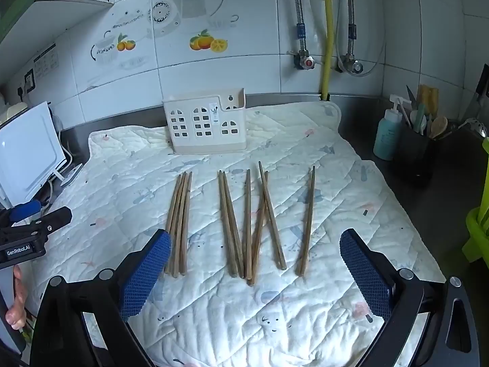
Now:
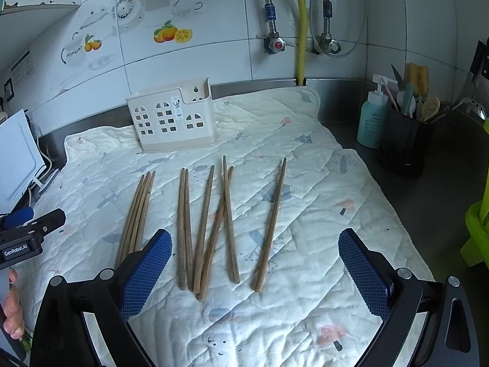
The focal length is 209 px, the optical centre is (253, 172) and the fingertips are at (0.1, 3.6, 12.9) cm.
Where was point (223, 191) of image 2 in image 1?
[262, 192]
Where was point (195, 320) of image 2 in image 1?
[248, 303]
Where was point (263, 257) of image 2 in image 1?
[304, 248]
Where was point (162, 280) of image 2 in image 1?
[211, 270]
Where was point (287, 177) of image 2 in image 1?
[317, 182]
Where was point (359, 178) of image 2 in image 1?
[376, 185]
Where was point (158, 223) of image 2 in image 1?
[202, 219]
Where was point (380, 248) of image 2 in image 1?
[395, 243]
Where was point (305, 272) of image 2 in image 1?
[339, 260]
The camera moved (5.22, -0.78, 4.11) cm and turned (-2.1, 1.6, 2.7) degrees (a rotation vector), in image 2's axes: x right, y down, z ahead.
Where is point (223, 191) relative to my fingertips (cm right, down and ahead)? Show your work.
Match in image 1: (262, 192)
Lens distortion: small
Corrected for the turn = (262, 192) rotated by (2.1, -1.6, -2.7) degrees = (257, 184)
Parallax in x = 257 - 223 = 34 px
Pixels from centre = 257 - 253 = 4 px
Depth = (focal length · move right - pixels from centre · move ahead) / parallax = (209 · 5.22 - 4 · 4.11) / 34 = (1090.98 - 16.44) / 34 = 1074.54 / 34 = 31.6 cm
Right of the camera = (x - centre x) · depth / focal length = (223 - 253) · 31.6 / 209 = -4.5 cm
Down from the camera = (y - centre y) · depth / focal length = (191 - 172) · 31.6 / 209 = 2.9 cm
From the fingertips = (right, down, depth) - fingertips = (-4.5, 2.9, 31.6) - (0.1, 3.6, 12.9) = (-4.6, -0.7, 18.7) cm
Is that point where the fingertips would close? no
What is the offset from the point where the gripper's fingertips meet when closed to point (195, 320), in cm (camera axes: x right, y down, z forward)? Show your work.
Match in image 1: (248, 303)
Lens distortion: too large to triangulate
Depth by eye ≈ 15.9 cm
Right of the camera ≈ -5.7 cm
Down from the camera ≈ 14.4 cm
From the fingertips = (right, down, depth) - fingertips = (-5.7, 14.4, 15.9) - (0.1, 3.6, 12.9) = (-5.8, 10.8, 3.0) cm
Is that point where the fingertips would close? no
